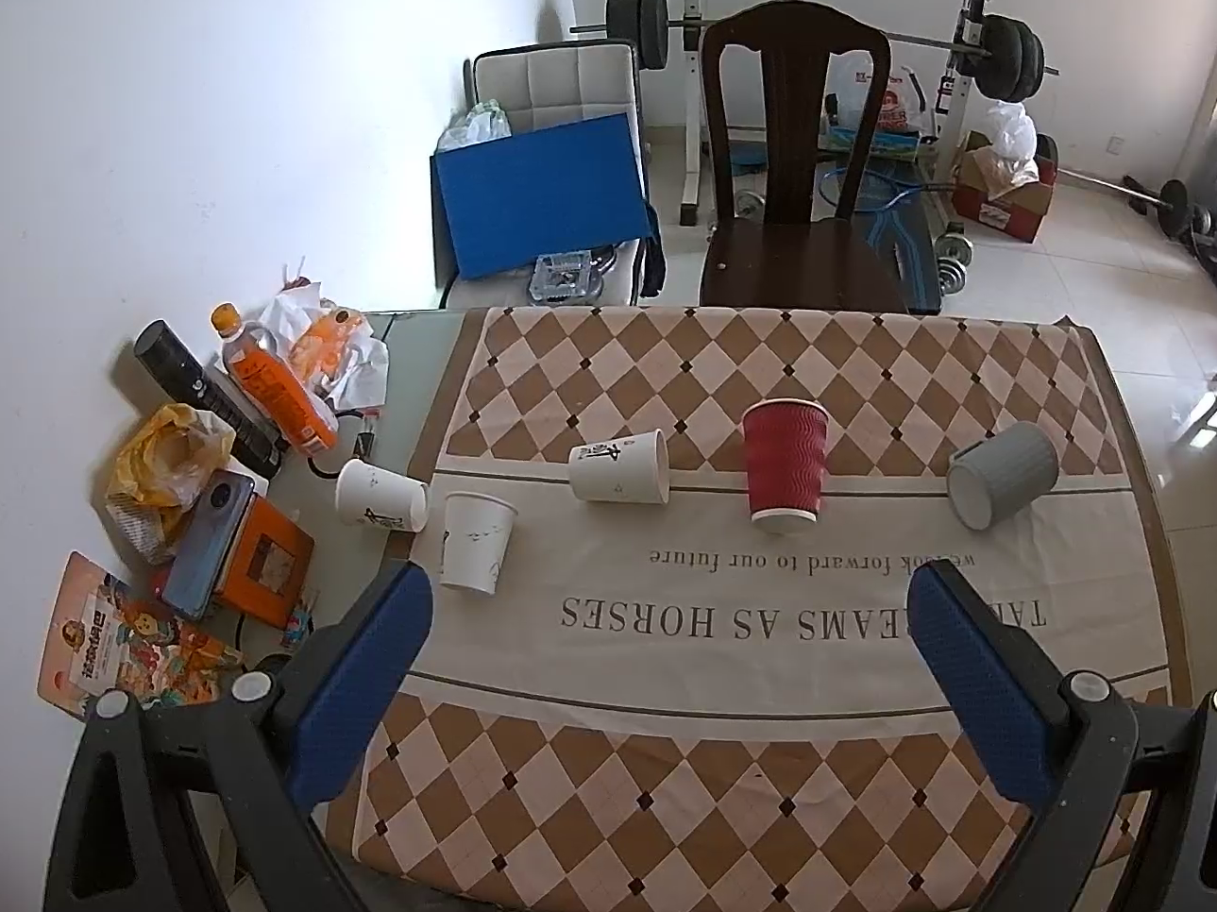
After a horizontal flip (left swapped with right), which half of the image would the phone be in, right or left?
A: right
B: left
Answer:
A
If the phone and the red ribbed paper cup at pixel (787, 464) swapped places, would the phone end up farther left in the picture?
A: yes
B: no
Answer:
B
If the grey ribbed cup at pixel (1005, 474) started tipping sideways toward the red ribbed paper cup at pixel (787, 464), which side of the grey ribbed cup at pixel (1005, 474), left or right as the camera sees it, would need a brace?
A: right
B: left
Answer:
B
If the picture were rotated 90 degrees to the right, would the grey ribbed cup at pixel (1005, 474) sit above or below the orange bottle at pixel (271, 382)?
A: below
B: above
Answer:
A
